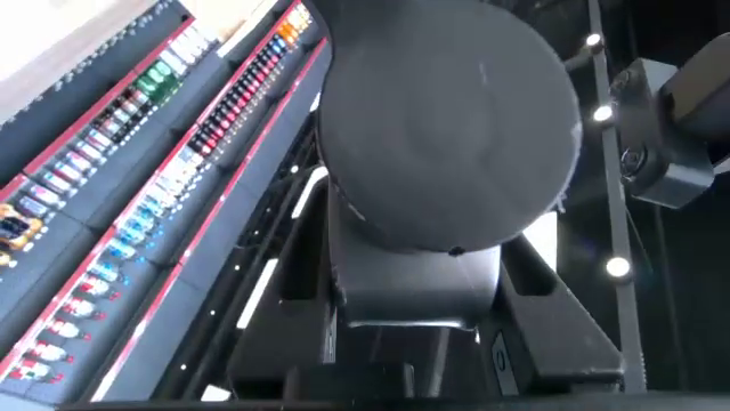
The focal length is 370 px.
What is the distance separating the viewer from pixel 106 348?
80.34 inches

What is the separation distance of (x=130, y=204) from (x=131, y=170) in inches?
8.16

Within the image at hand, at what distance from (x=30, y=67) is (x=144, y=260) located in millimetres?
2008

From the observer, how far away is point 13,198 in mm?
1677

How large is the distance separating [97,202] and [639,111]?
2415mm

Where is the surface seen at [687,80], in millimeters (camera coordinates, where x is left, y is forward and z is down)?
(-165, 188, -63)

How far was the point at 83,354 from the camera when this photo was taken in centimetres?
193.7

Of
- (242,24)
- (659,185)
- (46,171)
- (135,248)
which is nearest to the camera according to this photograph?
(659,185)

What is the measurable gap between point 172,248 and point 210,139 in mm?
767

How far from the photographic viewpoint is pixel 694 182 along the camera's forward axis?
17.1cm

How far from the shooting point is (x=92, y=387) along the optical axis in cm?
196.0

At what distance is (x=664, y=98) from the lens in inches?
7.66

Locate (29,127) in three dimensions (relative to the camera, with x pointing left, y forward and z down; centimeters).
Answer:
(164.4, 179.8, -37.3)

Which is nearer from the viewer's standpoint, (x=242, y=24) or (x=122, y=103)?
(x=242, y=24)

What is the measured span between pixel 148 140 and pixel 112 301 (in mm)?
956

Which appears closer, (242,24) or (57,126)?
(242,24)

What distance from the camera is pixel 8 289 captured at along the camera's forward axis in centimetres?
167.2

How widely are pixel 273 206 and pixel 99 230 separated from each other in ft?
4.814

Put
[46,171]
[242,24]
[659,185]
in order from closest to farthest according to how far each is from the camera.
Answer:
[659,185] → [242,24] → [46,171]

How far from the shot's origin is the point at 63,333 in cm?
186.0

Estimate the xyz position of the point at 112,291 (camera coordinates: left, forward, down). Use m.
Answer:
(1.425, 2.075, 0.498)

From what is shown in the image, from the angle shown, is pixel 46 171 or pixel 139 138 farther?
pixel 139 138

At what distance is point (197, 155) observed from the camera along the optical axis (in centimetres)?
247.6
